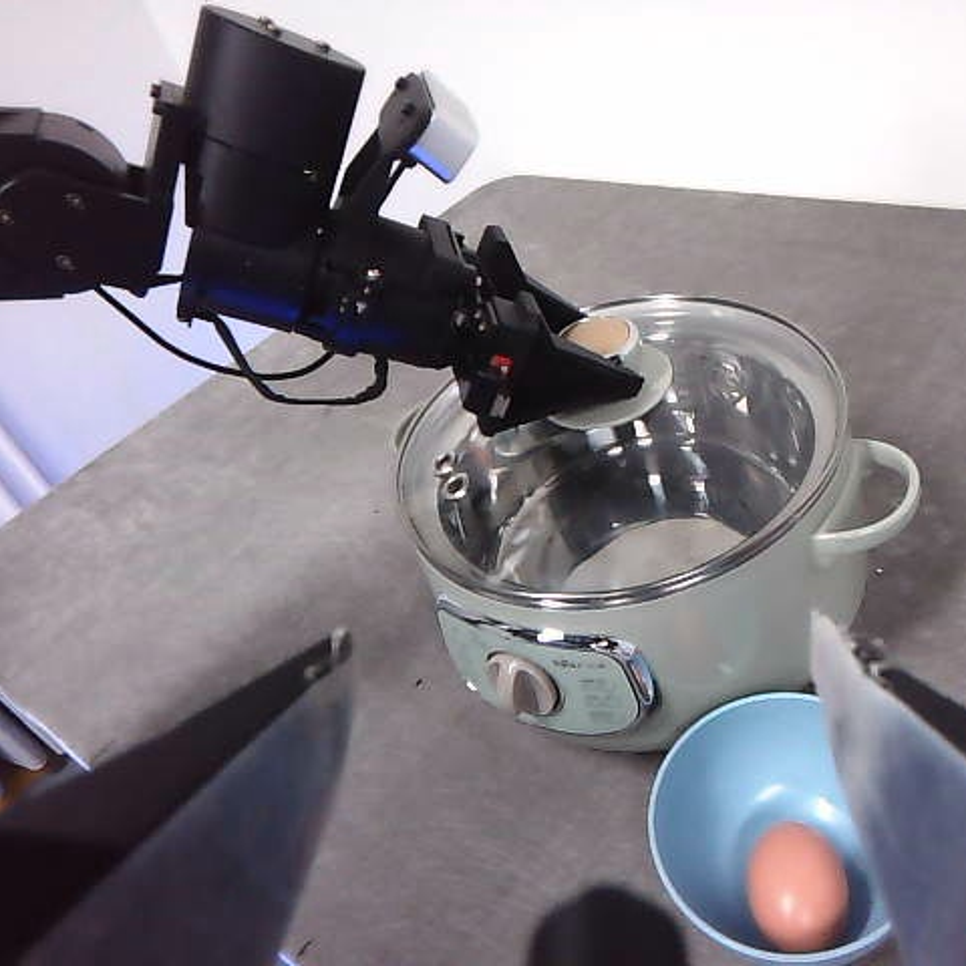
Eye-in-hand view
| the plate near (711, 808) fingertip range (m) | 0.327 |
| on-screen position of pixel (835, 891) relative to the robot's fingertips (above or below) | below |
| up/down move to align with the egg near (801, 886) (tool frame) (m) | 0.223 down |
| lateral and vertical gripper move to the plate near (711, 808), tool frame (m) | 0.056 to the right, 0.227 down |
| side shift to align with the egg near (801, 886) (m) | 0.087 to the right |
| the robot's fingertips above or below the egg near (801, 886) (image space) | above |
